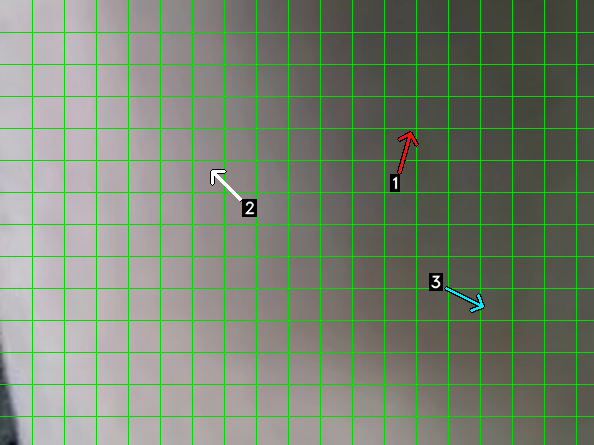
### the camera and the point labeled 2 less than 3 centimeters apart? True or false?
False

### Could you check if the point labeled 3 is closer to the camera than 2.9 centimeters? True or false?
False

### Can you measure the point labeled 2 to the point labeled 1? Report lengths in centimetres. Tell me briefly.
It comes to 1.1 centimeters.

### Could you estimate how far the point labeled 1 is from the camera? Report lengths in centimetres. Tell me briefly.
Its depth is about 4.5 centimeters.

